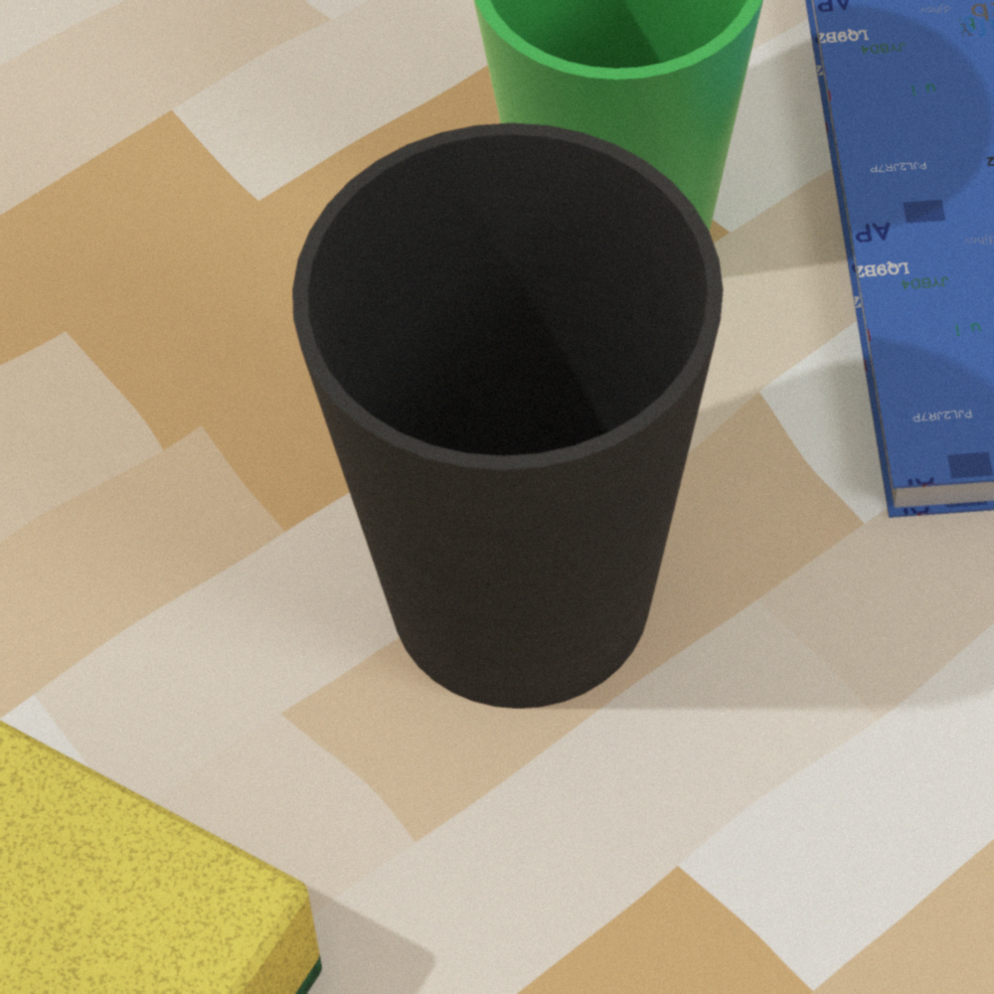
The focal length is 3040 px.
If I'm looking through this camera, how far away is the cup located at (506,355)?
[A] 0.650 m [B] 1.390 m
A
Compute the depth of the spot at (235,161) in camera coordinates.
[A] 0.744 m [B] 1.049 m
A
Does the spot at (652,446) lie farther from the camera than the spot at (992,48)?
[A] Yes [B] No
B
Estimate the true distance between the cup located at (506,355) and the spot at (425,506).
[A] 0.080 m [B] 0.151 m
A
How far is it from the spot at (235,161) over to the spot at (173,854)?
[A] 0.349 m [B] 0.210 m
B
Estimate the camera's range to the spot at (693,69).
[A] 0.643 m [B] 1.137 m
A
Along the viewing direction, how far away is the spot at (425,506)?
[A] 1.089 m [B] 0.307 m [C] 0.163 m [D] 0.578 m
D
